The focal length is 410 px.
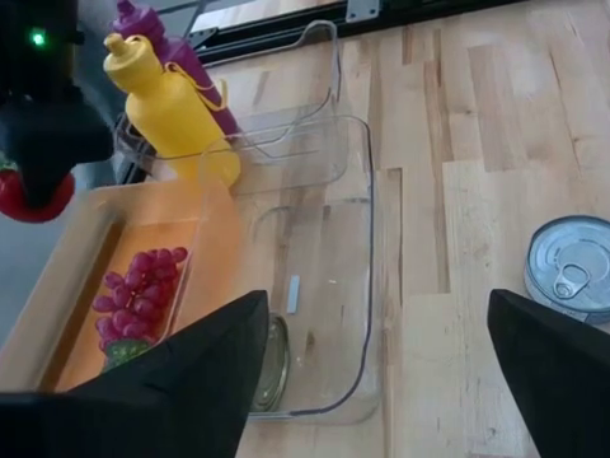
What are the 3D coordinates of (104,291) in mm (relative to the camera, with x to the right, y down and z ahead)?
(-231, 73, 499)

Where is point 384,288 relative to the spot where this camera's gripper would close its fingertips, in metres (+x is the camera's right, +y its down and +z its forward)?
(0.055, 0.036, 0.275)

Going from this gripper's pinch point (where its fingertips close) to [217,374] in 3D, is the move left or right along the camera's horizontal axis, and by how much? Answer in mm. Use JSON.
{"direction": "left", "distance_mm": 36}

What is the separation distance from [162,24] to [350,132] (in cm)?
24.0

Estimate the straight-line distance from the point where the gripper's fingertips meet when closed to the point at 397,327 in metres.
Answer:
0.266

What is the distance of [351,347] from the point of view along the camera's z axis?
36.3cm

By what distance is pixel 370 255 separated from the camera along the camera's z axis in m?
0.406

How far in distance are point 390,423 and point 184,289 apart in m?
0.207

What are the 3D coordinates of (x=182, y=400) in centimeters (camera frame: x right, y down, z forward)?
(-1.8, 2.5, 6.2)

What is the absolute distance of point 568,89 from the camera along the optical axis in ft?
1.430

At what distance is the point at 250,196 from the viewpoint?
508mm

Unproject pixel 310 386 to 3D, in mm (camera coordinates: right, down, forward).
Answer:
(5, 136, 357)

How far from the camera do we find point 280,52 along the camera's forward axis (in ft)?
2.172

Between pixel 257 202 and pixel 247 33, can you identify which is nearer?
pixel 257 202

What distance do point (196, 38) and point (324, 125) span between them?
1.356 feet

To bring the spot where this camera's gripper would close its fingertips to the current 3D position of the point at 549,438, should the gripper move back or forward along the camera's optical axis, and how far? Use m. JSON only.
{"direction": "back", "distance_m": 0.031}

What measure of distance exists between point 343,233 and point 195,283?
155mm

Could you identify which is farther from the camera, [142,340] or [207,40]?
[207,40]

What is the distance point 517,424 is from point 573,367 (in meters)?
0.269

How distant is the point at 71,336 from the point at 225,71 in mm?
447

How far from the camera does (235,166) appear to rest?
497 mm

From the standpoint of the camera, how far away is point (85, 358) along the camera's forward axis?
45.3cm

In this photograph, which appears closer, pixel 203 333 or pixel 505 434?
pixel 203 333

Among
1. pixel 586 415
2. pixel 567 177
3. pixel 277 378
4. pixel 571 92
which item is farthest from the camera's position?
pixel 571 92

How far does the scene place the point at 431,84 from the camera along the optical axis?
1.683 ft

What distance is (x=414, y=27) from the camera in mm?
590

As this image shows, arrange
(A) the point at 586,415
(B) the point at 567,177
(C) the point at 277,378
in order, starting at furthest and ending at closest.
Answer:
1. (B) the point at 567,177
2. (C) the point at 277,378
3. (A) the point at 586,415
